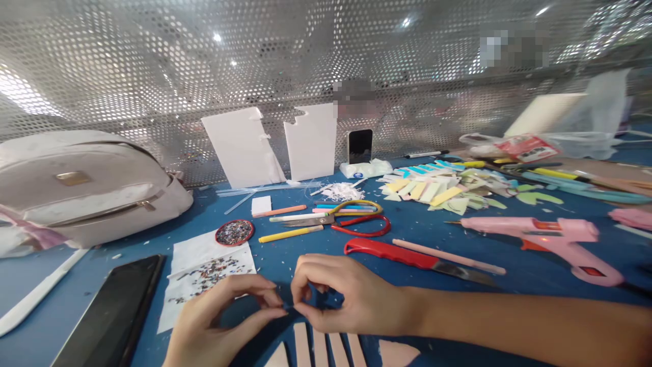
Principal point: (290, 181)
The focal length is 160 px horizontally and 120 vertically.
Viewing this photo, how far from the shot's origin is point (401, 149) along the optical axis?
553 mm

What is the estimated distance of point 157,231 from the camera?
347 millimetres

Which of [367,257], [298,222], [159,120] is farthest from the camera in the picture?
[159,120]

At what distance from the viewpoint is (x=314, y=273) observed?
160 millimetres

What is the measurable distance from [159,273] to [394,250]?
0.372 meters

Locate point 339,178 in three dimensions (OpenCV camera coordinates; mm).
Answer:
(145, -10, 468)

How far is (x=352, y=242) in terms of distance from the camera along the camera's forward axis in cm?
26.3

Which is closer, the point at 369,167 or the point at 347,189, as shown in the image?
the point at 347,189

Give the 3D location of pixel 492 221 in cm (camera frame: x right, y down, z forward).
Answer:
(31.1, 8.4, 24.3)

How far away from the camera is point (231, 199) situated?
1.412 ft

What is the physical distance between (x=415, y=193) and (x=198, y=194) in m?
0.562

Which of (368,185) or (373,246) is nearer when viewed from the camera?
(373,246)

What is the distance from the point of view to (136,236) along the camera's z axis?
336 millimetres

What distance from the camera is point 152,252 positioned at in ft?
0.967

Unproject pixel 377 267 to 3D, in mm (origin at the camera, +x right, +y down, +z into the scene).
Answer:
(127, 169, 231)

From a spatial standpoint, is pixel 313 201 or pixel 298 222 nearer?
pixel 298 222

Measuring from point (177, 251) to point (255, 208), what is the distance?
0.174 m

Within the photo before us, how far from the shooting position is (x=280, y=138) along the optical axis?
0.449m

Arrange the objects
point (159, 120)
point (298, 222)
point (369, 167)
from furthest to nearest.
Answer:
1. point (369, 167)
2. point (159, 120)
3. point (298, 222)

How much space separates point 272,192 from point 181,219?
0.764 ft

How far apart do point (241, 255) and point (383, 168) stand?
448 millimetres

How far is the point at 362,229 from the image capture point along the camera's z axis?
29.5cm

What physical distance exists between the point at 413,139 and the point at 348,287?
664 millimetres
